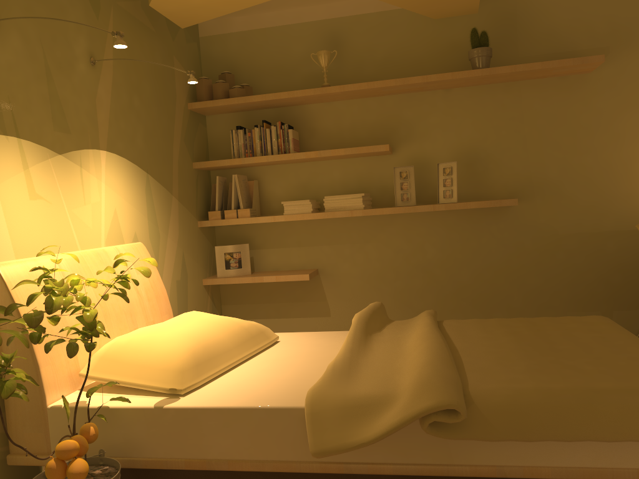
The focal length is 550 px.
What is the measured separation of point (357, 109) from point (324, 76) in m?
0.32

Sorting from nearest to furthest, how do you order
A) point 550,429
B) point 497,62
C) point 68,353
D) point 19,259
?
point 550,429, point 68,353, point 19,259, point 497,62

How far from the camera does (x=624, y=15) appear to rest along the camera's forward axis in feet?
11.3

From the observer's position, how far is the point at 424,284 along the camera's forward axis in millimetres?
3808

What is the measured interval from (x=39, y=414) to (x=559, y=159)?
10.6 ft

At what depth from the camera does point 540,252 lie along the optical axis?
3645 millimetres

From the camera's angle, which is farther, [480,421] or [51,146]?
[51,146]

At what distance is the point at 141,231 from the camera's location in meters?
3.04

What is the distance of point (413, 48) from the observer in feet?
12.2

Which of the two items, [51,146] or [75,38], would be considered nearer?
[51,146]

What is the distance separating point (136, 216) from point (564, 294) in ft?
8.92

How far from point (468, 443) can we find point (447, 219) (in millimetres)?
2268

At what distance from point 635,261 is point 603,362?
202cm

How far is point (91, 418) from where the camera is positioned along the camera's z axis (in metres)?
1.75

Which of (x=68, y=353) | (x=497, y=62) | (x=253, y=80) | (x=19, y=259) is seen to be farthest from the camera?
(x=253, y=80)

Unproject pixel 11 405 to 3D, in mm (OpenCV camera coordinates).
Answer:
(-1092, 590, 1962)

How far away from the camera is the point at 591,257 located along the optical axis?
141 inches

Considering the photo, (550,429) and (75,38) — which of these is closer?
(550,429)

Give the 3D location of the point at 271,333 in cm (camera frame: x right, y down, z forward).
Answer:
(-23, 44, 259)

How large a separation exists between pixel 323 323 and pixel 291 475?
190 centimetres

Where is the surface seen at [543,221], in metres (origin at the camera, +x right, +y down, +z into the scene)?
(1.47, -0.12, 3.63)

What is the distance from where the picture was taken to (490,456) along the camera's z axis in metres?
1.64

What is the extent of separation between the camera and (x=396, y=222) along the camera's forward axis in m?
3.82
